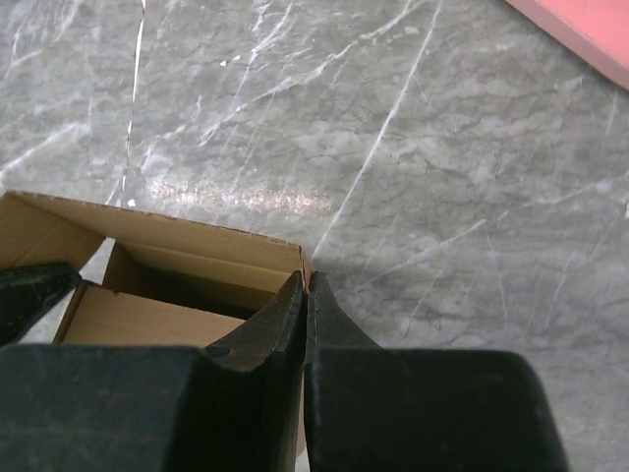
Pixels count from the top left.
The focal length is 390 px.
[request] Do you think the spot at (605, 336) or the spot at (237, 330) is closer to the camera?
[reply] the spot at (237, 330)
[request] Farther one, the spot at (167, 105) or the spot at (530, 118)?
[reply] the spot at (167, 105)
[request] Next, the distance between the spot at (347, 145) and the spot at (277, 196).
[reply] about 2.3 inches
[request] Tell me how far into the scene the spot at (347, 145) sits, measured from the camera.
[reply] about 10.2 inches
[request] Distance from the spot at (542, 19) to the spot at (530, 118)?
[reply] about 2.2 inches
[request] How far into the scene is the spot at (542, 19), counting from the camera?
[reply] about 8.8 inches
